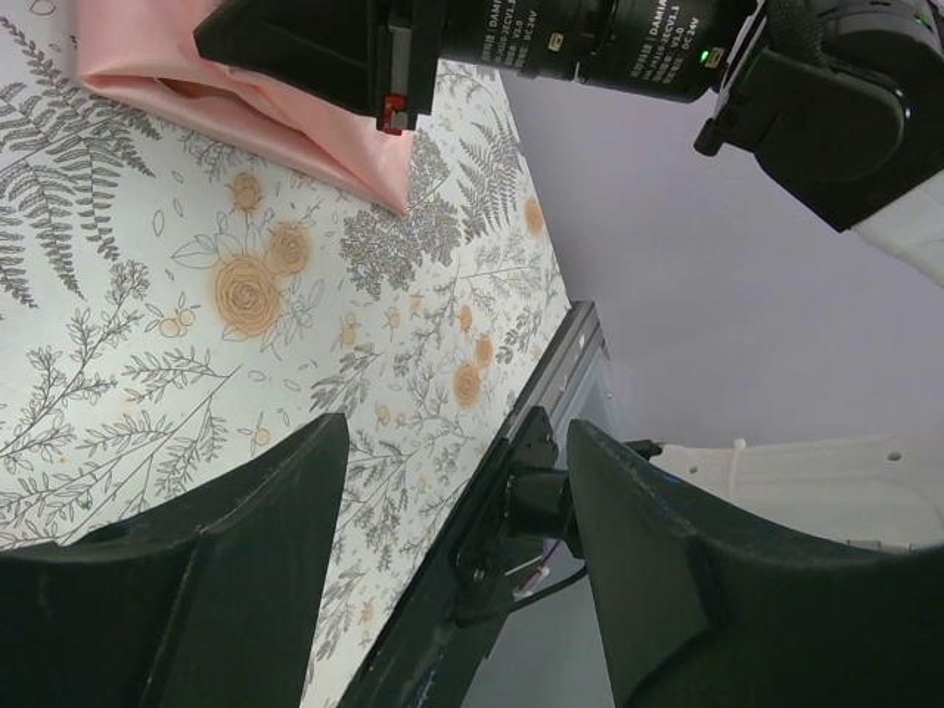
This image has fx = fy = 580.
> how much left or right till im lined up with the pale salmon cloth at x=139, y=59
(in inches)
Just about 5.3 inches to the left.
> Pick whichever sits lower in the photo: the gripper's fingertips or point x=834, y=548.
In the photo, point x=834, y=548 appears lower than the gripper's fingertips.
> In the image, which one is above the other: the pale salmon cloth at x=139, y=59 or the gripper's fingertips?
In the image, the pale salmon cloth at x=139, y=59 is above the gripper's fingertips.
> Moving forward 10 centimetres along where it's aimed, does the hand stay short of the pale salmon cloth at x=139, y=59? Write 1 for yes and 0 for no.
1
